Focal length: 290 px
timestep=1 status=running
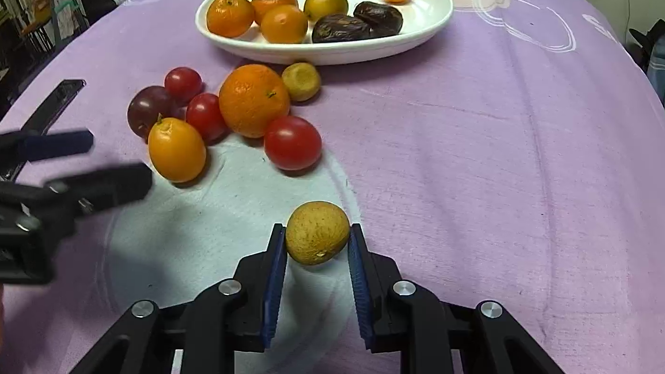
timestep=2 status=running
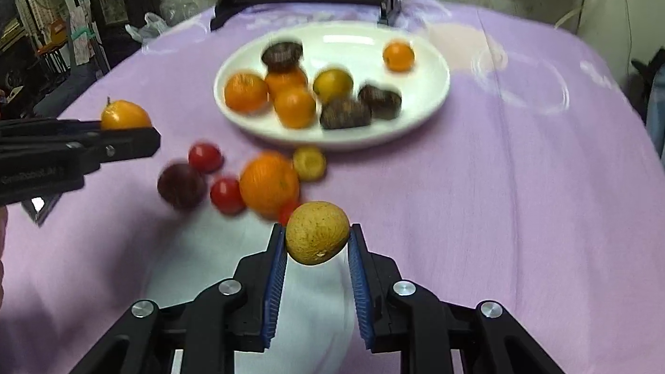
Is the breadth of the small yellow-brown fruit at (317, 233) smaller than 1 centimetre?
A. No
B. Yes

A

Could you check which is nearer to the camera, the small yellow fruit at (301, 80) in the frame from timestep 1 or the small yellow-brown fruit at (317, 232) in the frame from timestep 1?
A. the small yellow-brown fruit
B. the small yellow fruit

A

